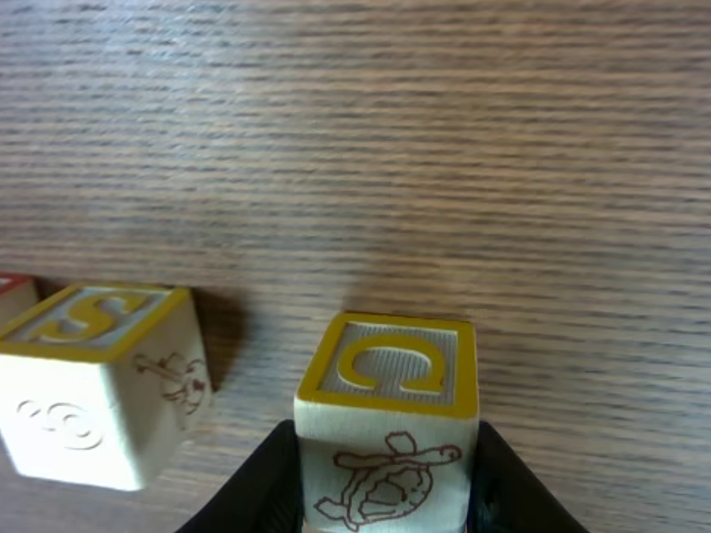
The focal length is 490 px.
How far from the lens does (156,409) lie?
99mm

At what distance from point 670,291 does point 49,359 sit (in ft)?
0.37

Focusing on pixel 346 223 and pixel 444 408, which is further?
pixel 346 223

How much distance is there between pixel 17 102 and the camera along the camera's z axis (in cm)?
10.3

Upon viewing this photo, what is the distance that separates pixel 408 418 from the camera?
2.94 inches

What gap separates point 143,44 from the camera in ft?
0.30

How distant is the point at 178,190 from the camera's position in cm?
10.3

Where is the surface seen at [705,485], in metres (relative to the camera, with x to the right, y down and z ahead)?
(0.077, 0.048, 0.103)

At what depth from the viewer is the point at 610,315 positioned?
0.09 meters

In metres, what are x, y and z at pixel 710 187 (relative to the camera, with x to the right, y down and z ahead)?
(0.060, -0.014, 0.079)

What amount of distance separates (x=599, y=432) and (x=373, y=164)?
75 millimetres

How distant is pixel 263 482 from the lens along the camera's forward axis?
69 millimetres

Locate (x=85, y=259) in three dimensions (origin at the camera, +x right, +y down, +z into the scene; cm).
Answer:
(-6.1, -0.2, 11.5)

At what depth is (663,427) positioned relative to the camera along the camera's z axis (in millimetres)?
99

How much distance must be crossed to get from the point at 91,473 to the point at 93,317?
3.0 centimetres

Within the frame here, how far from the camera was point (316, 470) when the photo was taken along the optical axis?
0.08 m

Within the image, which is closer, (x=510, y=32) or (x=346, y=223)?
(x=510, y=32)

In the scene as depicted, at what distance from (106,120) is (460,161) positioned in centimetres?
7.0

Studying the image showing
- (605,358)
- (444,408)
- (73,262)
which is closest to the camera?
(444,408)

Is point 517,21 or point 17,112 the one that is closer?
point 517,21

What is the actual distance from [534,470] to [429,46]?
94 millimetres

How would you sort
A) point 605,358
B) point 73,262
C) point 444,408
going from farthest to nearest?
point 73,262 → point 605,358 → point 444,408
